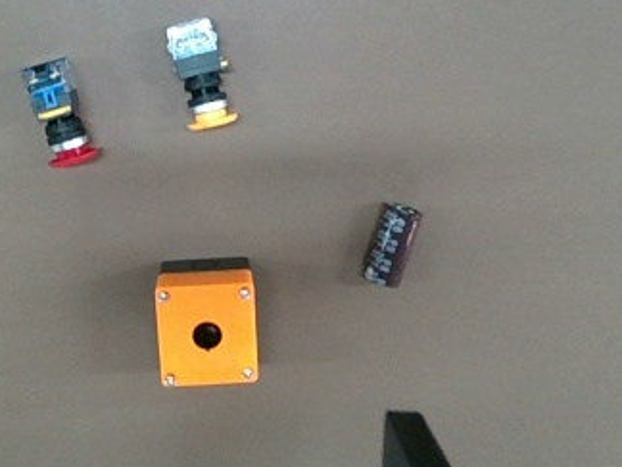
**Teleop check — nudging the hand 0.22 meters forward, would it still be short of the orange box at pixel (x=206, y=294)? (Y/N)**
Y

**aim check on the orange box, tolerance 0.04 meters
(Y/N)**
N

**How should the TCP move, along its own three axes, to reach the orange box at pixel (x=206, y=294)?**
0.003 meters to the right, then 0.084 meters down, then 0.374 meters forward

